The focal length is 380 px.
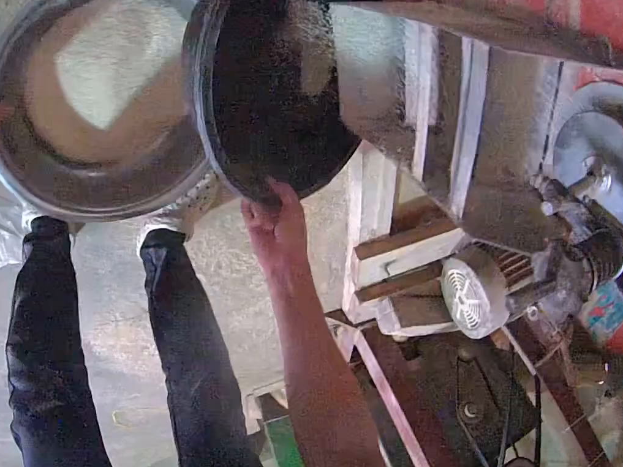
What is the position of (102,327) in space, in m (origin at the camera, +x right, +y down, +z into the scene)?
(-0.613, 0.287, 0.969)

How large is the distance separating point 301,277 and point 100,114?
0.423 m

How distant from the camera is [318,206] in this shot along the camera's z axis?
0.999m

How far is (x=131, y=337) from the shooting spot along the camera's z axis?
1.040 meters

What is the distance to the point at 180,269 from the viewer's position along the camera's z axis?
665mm

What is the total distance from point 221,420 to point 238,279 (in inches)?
24.23

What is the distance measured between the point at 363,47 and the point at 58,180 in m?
0.536

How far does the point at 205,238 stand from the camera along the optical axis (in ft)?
3.020

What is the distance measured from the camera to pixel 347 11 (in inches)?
17.26

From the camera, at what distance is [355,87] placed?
0.495 meters

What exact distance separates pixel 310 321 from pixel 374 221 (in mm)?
612

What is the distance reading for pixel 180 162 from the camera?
66.6 cm

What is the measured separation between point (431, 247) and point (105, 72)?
3.129ft

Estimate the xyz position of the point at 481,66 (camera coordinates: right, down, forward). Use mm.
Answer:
(140, -128, 255)

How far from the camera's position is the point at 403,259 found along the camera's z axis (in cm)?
107.1

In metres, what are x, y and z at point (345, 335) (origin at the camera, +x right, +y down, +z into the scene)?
(0.139, 0.386, 1.405)

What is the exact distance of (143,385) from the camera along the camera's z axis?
4.087 feet
